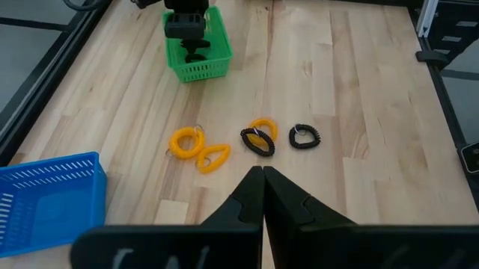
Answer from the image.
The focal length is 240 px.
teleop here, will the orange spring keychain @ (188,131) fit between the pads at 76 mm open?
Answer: Yes
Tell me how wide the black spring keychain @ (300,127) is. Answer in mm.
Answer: 52 mm
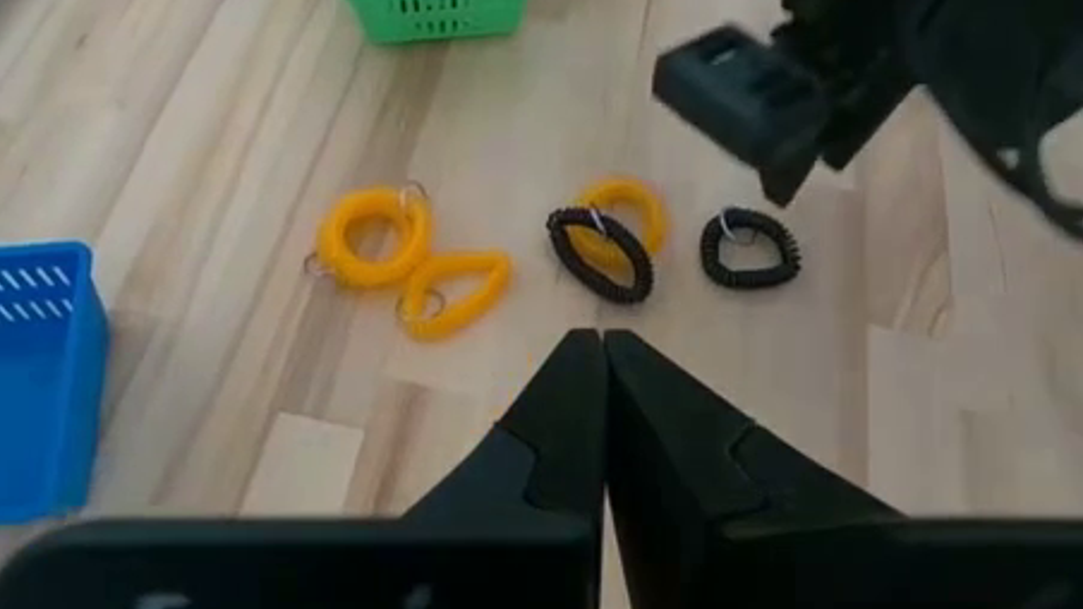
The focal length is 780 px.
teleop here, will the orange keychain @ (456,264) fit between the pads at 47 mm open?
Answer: Yes
